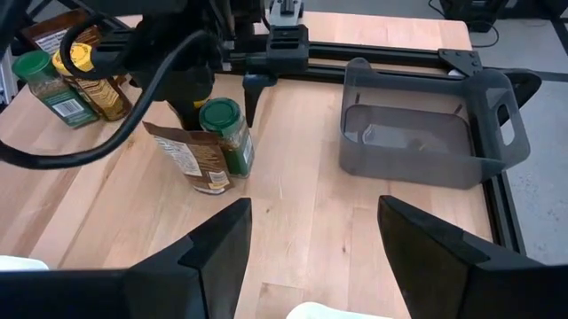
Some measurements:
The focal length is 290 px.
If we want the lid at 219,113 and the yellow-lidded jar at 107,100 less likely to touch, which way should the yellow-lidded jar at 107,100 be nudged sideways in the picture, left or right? Left
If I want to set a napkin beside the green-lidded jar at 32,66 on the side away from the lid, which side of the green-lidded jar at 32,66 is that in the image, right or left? Left
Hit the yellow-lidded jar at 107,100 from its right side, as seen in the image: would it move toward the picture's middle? No
